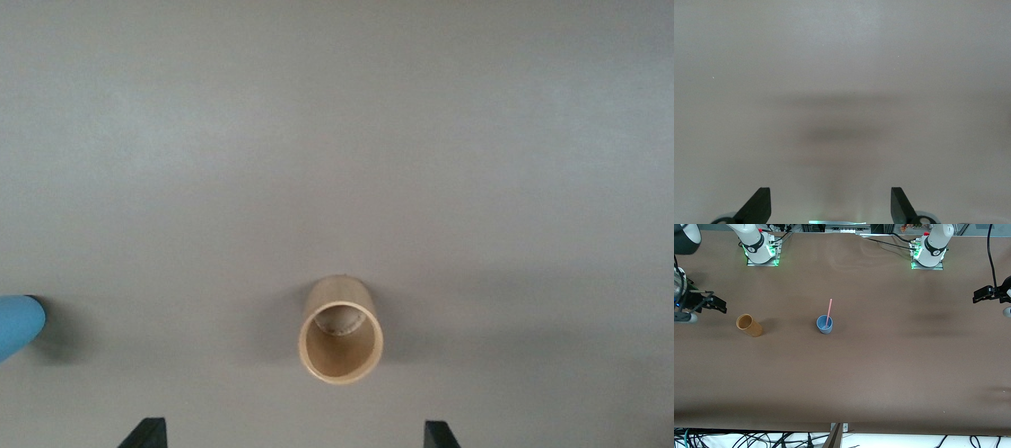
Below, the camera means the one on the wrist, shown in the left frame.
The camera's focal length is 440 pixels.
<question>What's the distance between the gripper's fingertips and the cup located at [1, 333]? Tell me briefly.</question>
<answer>About 443 mm from the cup located at [1, 333].</answer>
